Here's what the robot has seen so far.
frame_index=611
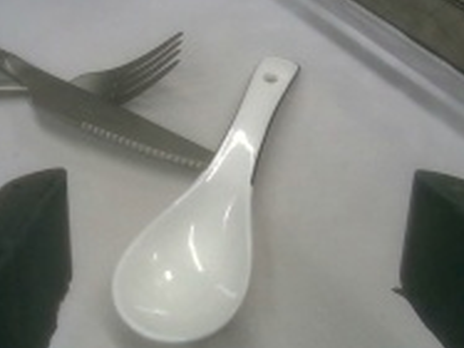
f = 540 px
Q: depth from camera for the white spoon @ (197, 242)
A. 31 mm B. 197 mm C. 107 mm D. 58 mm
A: B.
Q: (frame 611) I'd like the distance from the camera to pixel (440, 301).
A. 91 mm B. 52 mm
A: A.
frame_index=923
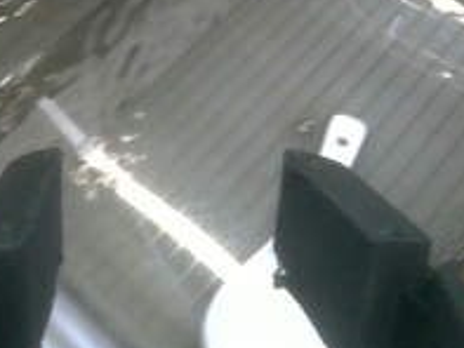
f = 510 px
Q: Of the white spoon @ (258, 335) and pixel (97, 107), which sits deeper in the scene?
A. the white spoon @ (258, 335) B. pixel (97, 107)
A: B.
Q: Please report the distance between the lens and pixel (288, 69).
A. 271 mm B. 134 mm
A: A.
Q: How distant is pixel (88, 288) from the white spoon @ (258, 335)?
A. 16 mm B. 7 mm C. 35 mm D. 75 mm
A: D.
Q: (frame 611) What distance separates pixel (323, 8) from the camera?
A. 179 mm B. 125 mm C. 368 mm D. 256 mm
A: D.
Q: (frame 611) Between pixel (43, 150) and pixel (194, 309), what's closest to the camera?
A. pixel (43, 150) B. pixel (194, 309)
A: B.
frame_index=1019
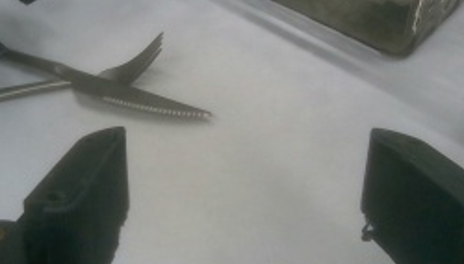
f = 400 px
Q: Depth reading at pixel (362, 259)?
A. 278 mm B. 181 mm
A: B.
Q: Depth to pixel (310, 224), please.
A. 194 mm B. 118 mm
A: A.
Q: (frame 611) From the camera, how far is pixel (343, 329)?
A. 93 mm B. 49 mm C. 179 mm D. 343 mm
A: C.
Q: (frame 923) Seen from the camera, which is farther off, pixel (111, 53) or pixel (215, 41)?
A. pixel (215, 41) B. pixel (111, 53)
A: A.
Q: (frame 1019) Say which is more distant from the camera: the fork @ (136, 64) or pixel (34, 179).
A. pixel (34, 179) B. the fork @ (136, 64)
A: B.
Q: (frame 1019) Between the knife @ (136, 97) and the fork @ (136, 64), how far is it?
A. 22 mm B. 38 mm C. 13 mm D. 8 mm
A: B.
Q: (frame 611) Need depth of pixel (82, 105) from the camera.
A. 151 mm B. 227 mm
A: B.
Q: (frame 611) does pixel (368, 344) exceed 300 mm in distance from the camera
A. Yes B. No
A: B.
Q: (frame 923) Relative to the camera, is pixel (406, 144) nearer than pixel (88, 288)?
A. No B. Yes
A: A.
